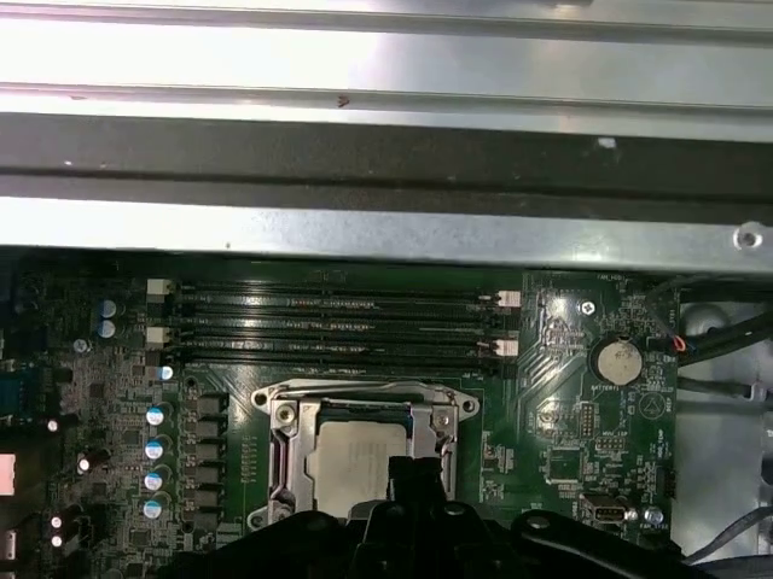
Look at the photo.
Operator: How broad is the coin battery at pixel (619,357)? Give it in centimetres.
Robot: 2.1cm
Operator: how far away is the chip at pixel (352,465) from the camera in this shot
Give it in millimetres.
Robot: 209mm
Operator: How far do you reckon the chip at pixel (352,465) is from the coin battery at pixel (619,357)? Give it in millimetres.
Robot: 127mm
